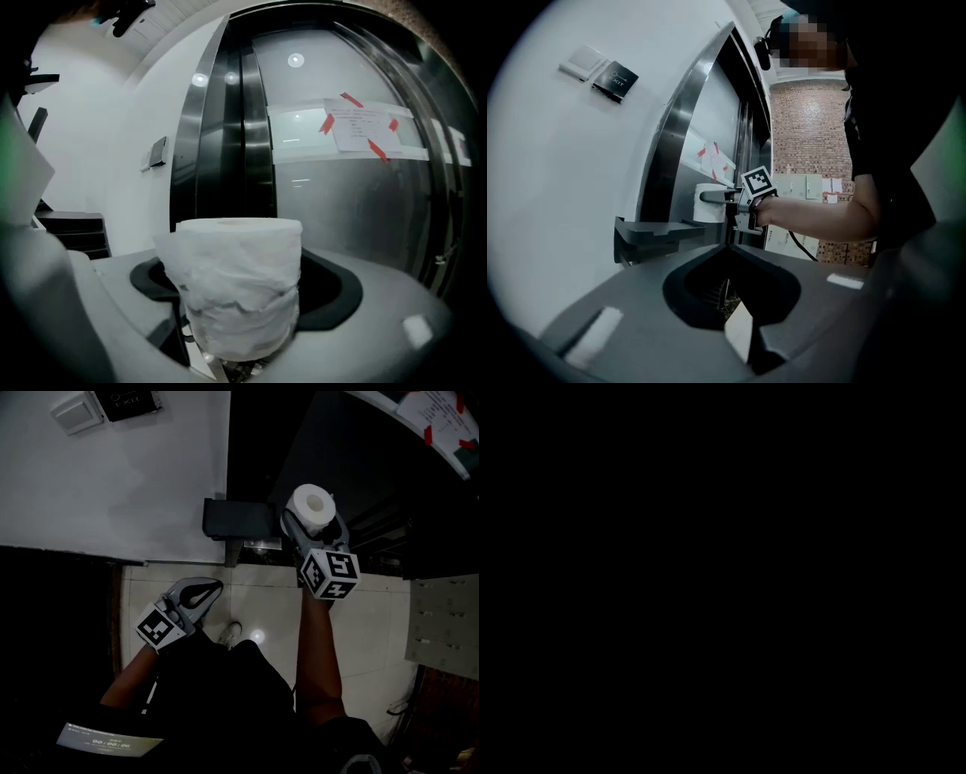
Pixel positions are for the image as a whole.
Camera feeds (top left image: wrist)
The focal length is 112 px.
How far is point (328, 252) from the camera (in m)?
0.27
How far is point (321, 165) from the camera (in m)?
0.30
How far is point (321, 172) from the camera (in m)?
0.30
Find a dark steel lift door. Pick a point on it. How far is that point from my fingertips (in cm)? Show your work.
Where the fingertips would meet: pixel (233, 243), depth ≈ 10.7 cm
Dark steel lift door: pixel (247, 135), depth ≈ 39.0 cm
Ahead = object depth − fingertip depth = 39.0 − 10.7 = 28.3 cm
Right of the fingertips ≈ 3.2 cm
Down from the fingertips ≈ -25.5 cm
Distance = √(ahead² + right² + down²) = √(28.3² + 3.2² + (-25.5)²) = 38.2 cm
